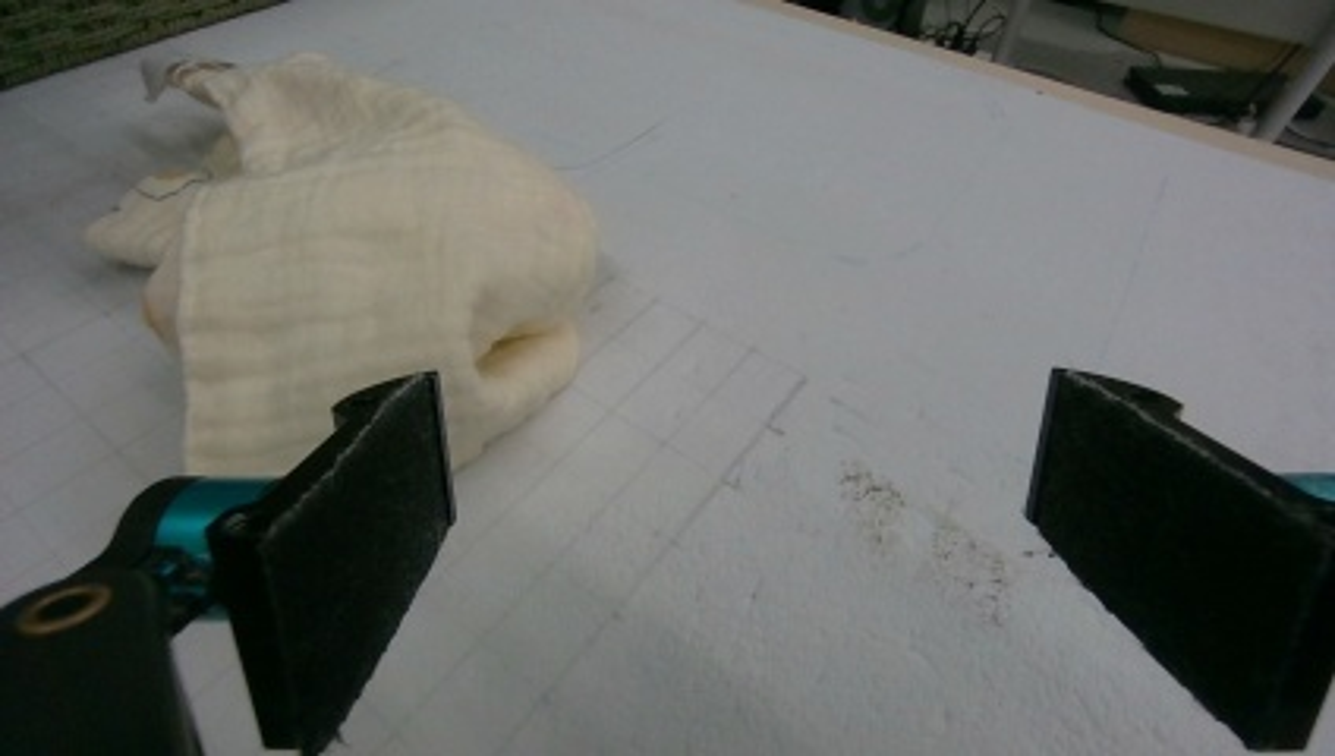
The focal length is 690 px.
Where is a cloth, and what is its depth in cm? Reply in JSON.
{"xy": [354, 237], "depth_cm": 16.5}
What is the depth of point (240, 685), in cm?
14.7
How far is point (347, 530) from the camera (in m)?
0.073
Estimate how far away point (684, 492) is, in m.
0.186
